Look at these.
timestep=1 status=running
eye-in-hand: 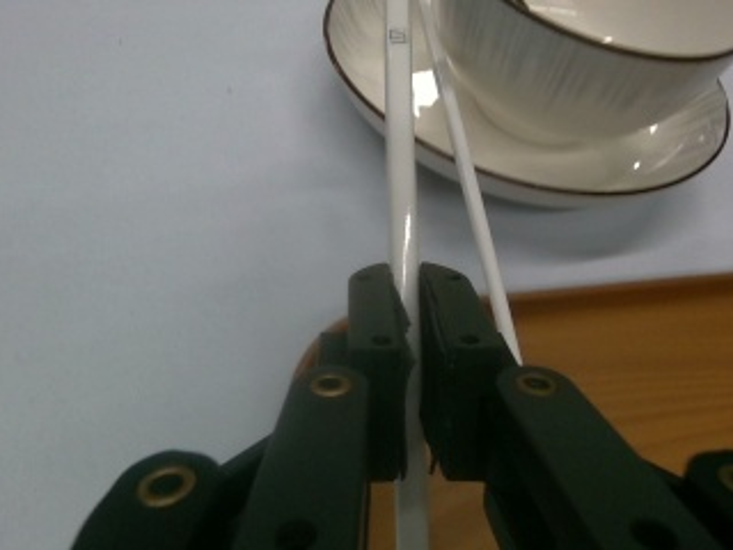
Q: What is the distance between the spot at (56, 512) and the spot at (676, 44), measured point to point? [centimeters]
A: 26.6 centimeters
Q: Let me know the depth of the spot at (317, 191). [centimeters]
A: 19.8 centimeters
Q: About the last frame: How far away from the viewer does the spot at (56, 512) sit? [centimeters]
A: 12.4 centimeters
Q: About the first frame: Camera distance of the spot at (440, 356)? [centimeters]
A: 7.6 centimeters
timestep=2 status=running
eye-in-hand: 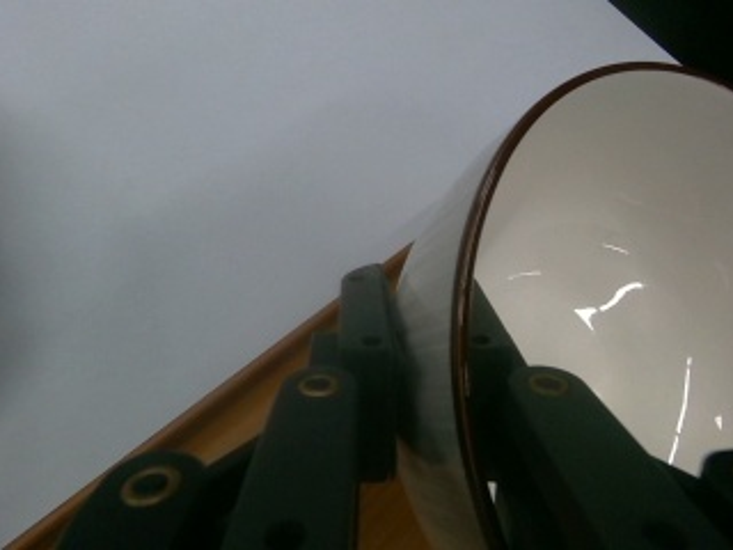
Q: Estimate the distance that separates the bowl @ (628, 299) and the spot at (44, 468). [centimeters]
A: 15.8 centimeters
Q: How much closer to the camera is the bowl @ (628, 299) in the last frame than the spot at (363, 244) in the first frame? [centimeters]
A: 5.6 centimeters
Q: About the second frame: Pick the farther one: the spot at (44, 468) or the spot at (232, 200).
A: The spot at (232, 200)
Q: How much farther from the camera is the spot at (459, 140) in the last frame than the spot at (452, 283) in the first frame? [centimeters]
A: 14.2 centimeters
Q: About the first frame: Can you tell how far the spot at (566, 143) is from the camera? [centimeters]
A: 20.1 centimeters
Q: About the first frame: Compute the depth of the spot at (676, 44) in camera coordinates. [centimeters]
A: 20.0 centimeters
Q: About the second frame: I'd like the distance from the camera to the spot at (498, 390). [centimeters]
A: 7.1 centimeters
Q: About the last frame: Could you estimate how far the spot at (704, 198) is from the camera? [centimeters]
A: 10.8 centimeters
